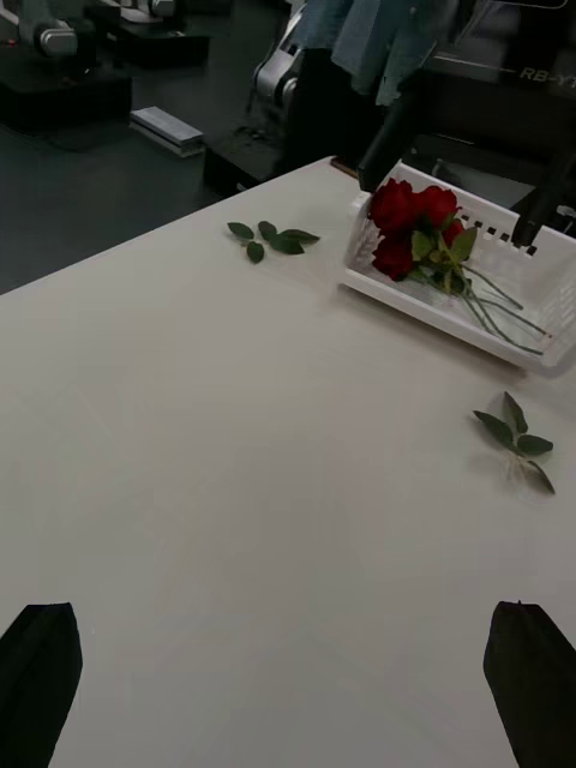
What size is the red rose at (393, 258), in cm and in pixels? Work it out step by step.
Real size ~ 6.5 cm
Endpoints: (392, 237), (394, 279)
Size in the image = sqrt((394 - 392)**2 + (279 - 237)**2) = 42 px
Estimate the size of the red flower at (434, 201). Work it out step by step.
Real size ~ 5.3 cm
Endpoints: (423, 190), (447, 215)
Size in the image = sqrt((447 - 423)**2 + (215 - 190)**2) = 35 px
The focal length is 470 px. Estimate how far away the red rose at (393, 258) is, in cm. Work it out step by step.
Depth = focal length * real size / size in the image = 470 * 6.5 / 42 = 72.7 cm
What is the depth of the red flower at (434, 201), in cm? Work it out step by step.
Depth = focal length * real size / size in the image = 470 * 5.3 / 35 = 71.2 cm
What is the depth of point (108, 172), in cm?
229.3
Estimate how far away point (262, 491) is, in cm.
45.3
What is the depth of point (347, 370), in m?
0.596
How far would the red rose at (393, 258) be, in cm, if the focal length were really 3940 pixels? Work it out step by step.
Depth = focal length * real size / size in the image = 3940 * 6.5 / 42 = 609.8 cm
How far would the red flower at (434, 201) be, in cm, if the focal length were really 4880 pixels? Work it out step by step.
Depth = focal length * real size / size in the image = 4880 * 5.3 / 35 = 739.0 cm
